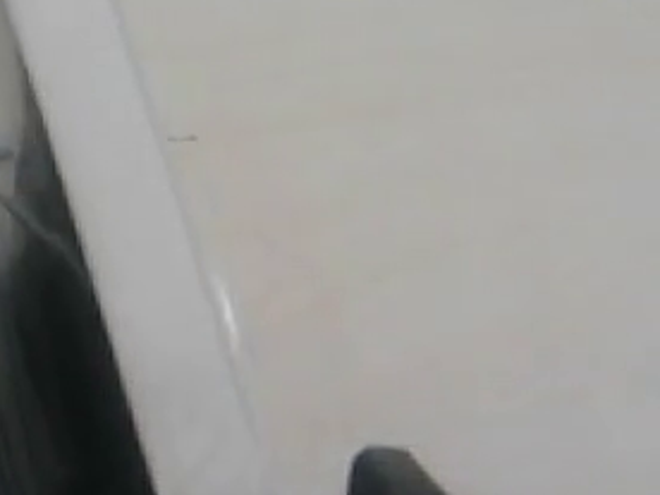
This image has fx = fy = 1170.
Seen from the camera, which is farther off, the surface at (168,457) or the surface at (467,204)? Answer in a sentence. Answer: Of the surface at (168,457) and the surface at (467,204), the one with the larger depth is the surface at (467,204).
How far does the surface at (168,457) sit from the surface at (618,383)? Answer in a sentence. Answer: The distance from the surface at (618,383) to the surface at (168,457) is 25.3 centimetres.
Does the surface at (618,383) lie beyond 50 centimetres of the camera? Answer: No.
